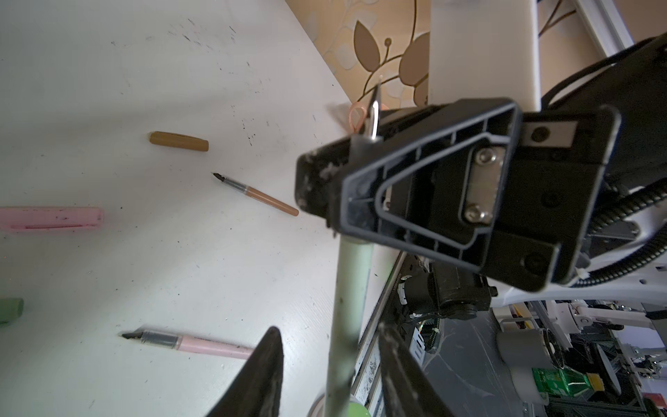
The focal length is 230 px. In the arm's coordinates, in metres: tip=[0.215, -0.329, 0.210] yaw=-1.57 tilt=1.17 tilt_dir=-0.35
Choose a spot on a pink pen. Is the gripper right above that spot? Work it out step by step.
Pink pen: at (187, 341)
Going straight down, the gripper lands at: (331, 342)
Offset right in the image ≈ -0.018 m
Offset up in the image ≈ 0.013 m
Image right, in the arm's axes = (cos(yaw), sin(yaw)) = (cos(-1.57), sin(-1.57)) = (0.001, -1.000)
Image up, in the arm's axes = (-sin(yaw), cos(yaw)) = (1.000, 0.001)
Move = offset right × image right + offset up × image up = -0.018 × (0.001, -1.000) + 0.013 × (1.000, 0.001) = (0.013, 0.018) m
Target = tip + move = (0.215, -0.329) + (0.013, 0.018) = (0.228, -0.311) m
Distance to move = √(0.013² + 0.018²) = 0.022 m
Lined up (within 0.02 m)? 0.022 ≥ 0.02, so no
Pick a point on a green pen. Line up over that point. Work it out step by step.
Green pen: at (346, 288)
Going straight down, the gripper lands at: (331, 342)
Offset right in the image ≈ -0.012 m, after correcting for the viewing angle (in raw pixels, the point is right of the landing spot)
Offset up in the image ≈ 0.013 m
Image right, in the arm's axes = (cos(yaw), sin(yaw)) = (cos(-1.57), sin(-1.57)) = (0.001, -1.000)
Image up, in the arm's axes = (-sin(yaw), cos(yaw)) = (1.000, 0.001)
Move = offset right × image right + offset up × image up = -0.012 × (0.001, -1.000) + 0.013 × (1.000, 0.001) = (0.013, 0.012) m
Target = tip + move = (0.215, -0.329) + (0.013, 0.012) = (0.228, -0.317) m
Distance to move = √(0.013² + 0.012²) = 0.018 m
Lined up to begin with (within 0.02 m)? 0.018 < 0.02, so yes
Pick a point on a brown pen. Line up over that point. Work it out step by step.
Brown pen: at (256, 195)
Going straight down, the gripper lands at: (331, 342)
Offset right in the image ≈ 0.014 m, after correcting for the viewing angle (in raw pixels, the point is left of the landing spot)
Offset up in the image ≈ 0.176 m
Image right, in the arm's axes = (cos(yaw), sin(yaw)) = (cos(-1.57), sin(-1.57)) = (0.001, -1.000)
Image up, in the arm's axes = (-sin(yaw), cos(yaw)) = (1.000, 0.001)
Move = offset right × image right + offset up × image up = 0.014 × (0.001, -1.000) + 0.176 × (1.000, 0.001) = (0.176, -0.014) m
Target = tip + move = (0.215, -0.329) + (0.176, -0.014) = (0.391, -0.343) m
Distance to move = √(0.176² + (-0.014)²) = 0.177 m
Lined up to begin with (within 0.02 m)? 0.177 ≥ 0.02, so no
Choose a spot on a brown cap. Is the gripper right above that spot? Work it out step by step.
Brown cap: at (179, 141)
Going straight down, the gripper lands at: (331, 342)
Offset right in the image ≈ -0.086 m
Offset up in the image ≈ 0.200 m
Image right, in the arm's axes = (cos(yaw), sin(yaw)) = (cos(-1.57), sin(-1.57)) = (0.001, -1.000)
Image up, in the arm's axes = (-sin(yaw), cos(yaw)) = (1.000, 0.001)
Move = offset right × image right + offset up × image up = -0.086 × (0.001, -1.000) + 0.200 × (1.000, 0.001) = (0.200, 0.086) m
Target = tip + move = (0.215, -0.329) + (0.200, 0.086) = (0.415, -0.243) m
Distance to move = √(0.200² + 0.086²) = 0.218 m
Lined up (within 0.02 m)? 0.218 ≥ 0.02, so no
